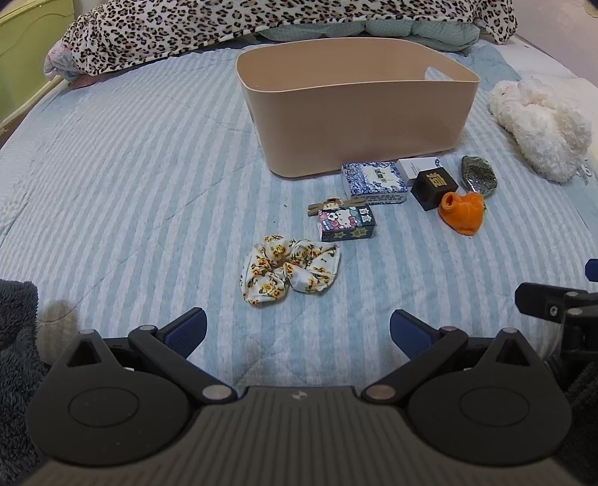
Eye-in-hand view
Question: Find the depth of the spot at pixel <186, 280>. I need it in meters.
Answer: It's roughly 0.243 metres from the lens.

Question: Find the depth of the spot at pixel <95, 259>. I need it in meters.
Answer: It's roughly 0.255 metres from the lens.

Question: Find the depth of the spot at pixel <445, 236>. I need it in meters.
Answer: It's roughly 0.261 metres from the lens.

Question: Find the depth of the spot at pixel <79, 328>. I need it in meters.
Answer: It's roughly 0.210 metres from the lens.

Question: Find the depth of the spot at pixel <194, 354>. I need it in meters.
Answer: It's roughly 0.207 metres from the lens.

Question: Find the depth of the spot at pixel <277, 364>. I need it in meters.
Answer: It's roughly 0.204 metres from the lens.

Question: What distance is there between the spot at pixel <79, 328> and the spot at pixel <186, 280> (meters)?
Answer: Looks like 0.137 metres.

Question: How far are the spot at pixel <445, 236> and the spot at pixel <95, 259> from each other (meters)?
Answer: 0.384 metres

